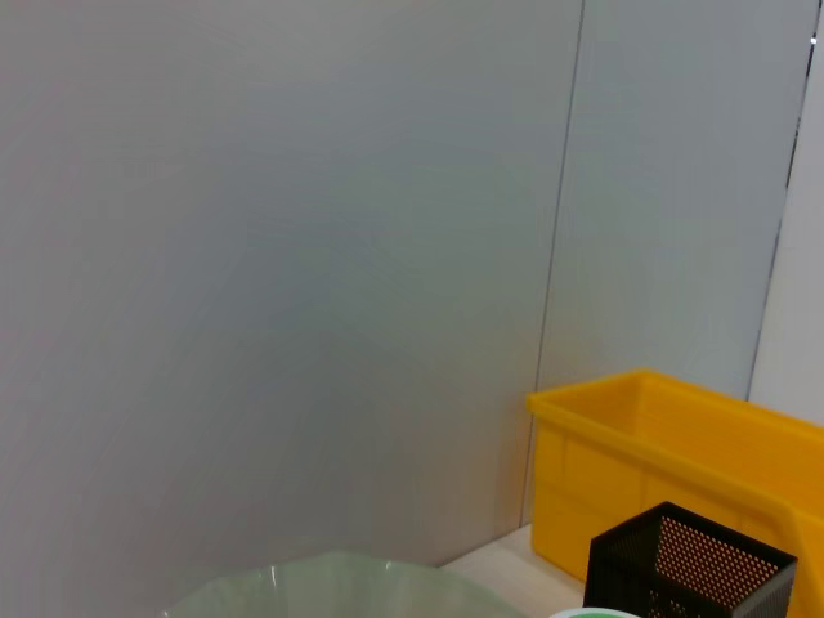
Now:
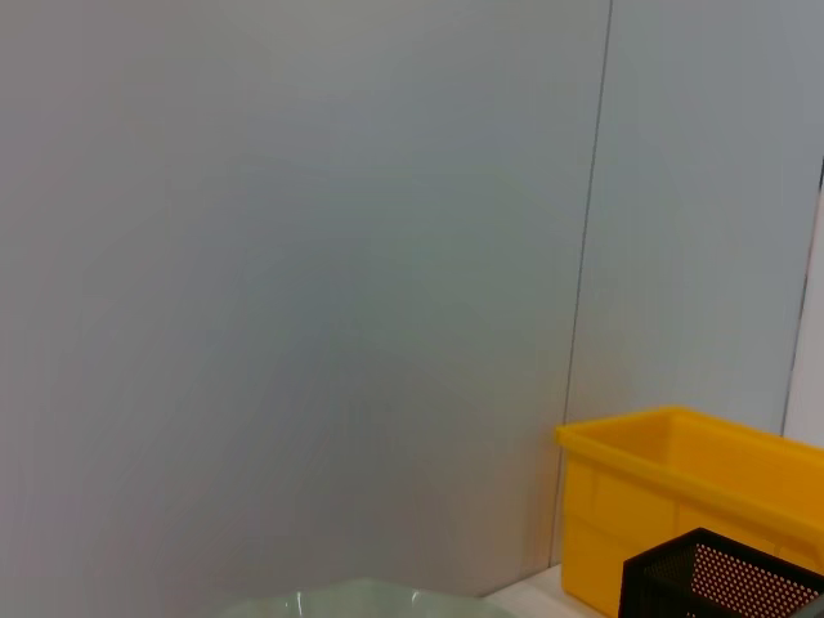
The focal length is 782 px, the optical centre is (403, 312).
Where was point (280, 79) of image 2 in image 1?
[244, 51]
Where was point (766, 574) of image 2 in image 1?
[729, 548]
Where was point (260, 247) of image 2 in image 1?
[227, 228]
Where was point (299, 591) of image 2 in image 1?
[273, 565]
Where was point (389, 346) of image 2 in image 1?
[361, 322]
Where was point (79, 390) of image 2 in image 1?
[42, 380]
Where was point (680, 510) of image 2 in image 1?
[647, 478]
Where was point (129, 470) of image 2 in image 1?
[97, 457]
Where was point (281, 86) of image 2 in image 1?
[246, 59]
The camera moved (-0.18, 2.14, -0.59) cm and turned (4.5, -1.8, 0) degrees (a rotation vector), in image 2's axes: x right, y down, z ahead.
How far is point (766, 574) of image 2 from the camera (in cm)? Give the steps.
Match in image 1: (729, 548)
Lens distortion: small
Corrected for the turn = (729, 548) rotated by (-4.5, 1.8, 0) degrees = (768, 621)
Shift in y = 621 - 574 = 47 px
Pixels from centre = 621 - 312 = 309 px
Depth = (focal length * move down - pixels from centre * move ahead) / shift = (782 * 2.14 - 309 * (-0.59)) / 47 = (1673.48 - (-182.31)) / 47 = 1855.79 / 47 = 39.5 cm
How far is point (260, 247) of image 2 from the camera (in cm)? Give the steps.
Match in image 1: (227, 228)
Lens distortion: small
Corrected for the turn = (227, 228) rotated by (-4.5, 1.8, 0) degrees = (254, 290)
Shift in y = 290 - 247 = 43 px
Pixels from centre = 290 - 312 = -22 px
Depth = (focal length * move down - pixels from centre * move ahead) / shift = (782 * 2.14 - (-22) * (-0.59)) / 43 = (1673.48 - 12.98) / 43 = 1660.5 / 43 = 38.6 cm
